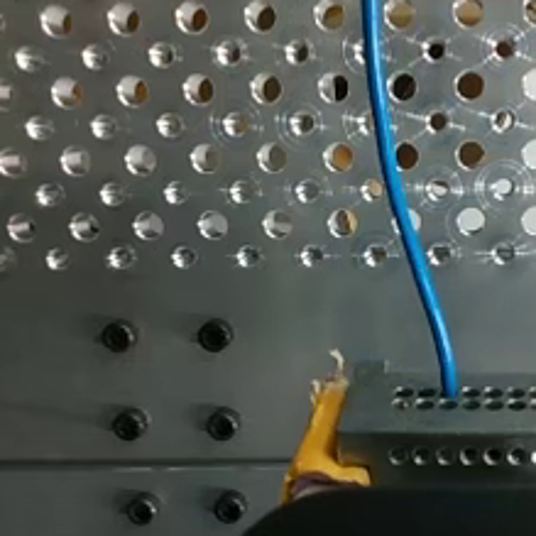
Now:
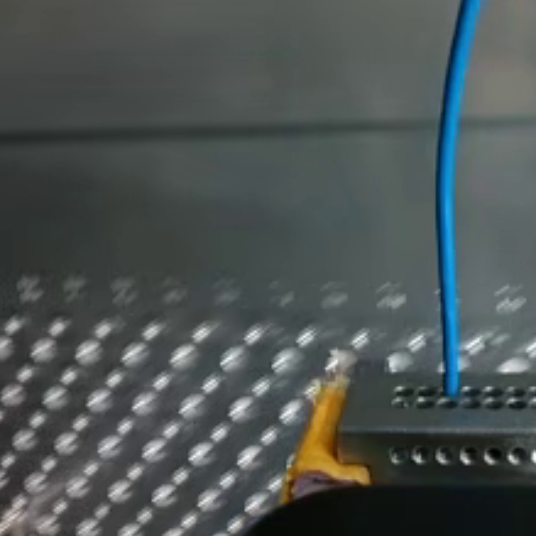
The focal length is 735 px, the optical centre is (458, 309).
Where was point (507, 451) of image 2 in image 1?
moved
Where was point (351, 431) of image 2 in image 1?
on the gripper
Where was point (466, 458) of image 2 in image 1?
moved
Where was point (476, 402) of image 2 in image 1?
on the gripper
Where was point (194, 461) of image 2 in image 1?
out of view
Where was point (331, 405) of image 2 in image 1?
on the gripper
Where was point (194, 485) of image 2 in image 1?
out of view
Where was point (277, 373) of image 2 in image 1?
out of view
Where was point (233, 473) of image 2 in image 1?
out of view
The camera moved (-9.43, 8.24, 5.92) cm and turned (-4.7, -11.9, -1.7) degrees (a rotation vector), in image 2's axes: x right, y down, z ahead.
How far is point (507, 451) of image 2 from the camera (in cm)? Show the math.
Match in image 1: it moved, so can't triangulate
Estimated depth ≈ 11.2 cm
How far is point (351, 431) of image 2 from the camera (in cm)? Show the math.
Match in image 1: it moves with the camera, so can't triangulate
Estimated depth ≈ 11.3 cm
